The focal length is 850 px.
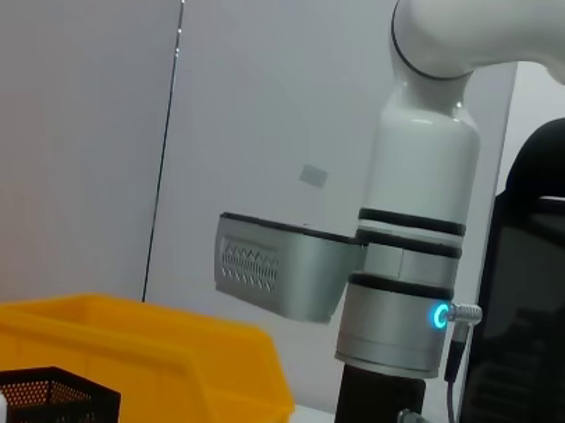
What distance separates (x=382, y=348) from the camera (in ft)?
1.481

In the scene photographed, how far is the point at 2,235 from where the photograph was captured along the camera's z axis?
733 mm

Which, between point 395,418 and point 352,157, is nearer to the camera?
point 395,418

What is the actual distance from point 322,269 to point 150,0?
1.916ft

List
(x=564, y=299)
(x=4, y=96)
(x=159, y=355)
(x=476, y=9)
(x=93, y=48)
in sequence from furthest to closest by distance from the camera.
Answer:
(x=564, y=299) > (x=93, y=48) > (x=4, y=96) > (x=159, y=355) > (x=476, y=9)

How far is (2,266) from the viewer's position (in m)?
0.740

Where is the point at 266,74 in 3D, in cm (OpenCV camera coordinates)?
(-1.9, -16.0, 100.0)

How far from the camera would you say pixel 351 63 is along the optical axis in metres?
0.965

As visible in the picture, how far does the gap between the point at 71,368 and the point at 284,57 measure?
49.0 cm

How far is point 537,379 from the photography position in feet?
6.186

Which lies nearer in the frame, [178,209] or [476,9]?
[476,9]

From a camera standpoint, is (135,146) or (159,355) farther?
(135,146)

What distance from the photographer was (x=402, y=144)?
1.546 feet

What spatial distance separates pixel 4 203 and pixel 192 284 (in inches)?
13.50

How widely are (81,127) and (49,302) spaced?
195mm

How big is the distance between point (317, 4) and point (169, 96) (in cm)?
21.0

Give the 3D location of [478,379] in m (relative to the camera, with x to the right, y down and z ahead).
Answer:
(0.457, 0.393, 1.963)

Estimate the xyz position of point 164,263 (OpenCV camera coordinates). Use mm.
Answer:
(-145, 65, 1044)

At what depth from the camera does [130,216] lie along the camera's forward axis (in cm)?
97.6

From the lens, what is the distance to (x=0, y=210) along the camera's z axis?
726 millimetres

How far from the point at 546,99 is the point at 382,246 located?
2.256 m

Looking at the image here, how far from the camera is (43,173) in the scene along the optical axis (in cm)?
78.2

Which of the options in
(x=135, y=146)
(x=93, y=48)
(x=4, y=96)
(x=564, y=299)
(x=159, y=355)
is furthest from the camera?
(x=564, y=299)
